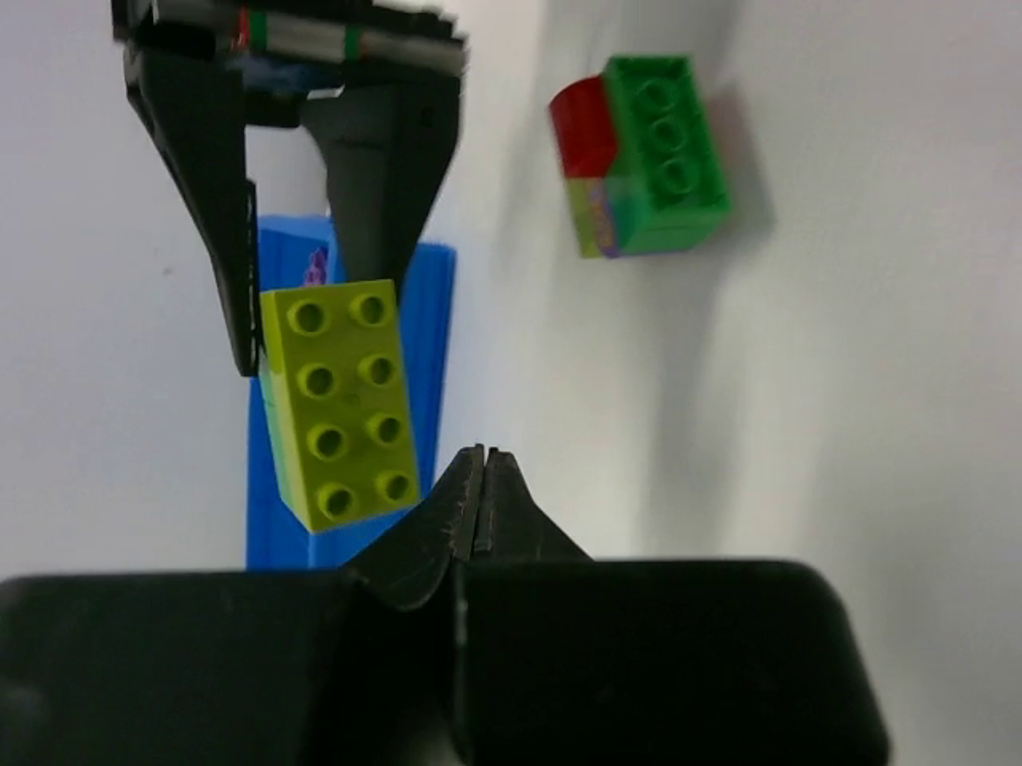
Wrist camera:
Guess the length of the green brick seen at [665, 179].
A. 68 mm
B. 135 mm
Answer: A
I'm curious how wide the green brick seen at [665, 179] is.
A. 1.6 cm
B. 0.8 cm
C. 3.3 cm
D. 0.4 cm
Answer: C
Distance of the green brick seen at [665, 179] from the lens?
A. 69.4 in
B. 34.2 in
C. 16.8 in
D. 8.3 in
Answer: D
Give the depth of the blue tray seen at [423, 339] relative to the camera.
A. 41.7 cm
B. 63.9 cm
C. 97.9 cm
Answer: A
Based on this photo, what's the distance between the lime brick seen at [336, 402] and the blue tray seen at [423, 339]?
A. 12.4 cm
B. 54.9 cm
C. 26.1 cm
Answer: C
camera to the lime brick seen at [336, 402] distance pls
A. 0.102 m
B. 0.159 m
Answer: B
